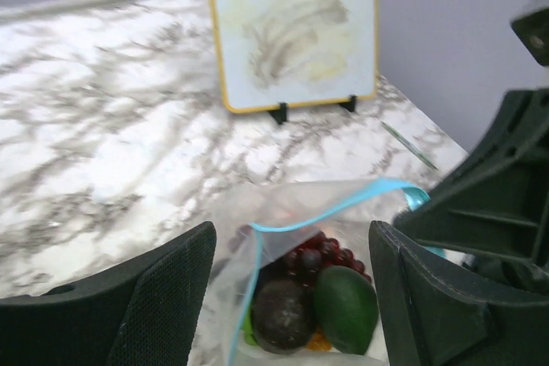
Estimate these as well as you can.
fingertips to the green fruit at (346,308), forward component along the approach axis only (millimetres)? Digits only. -> 12
What left-right shift would put the TCP in line with the green fruit at (346,308) (millimetres)? Digits only. Use signs: + is right. -> +38
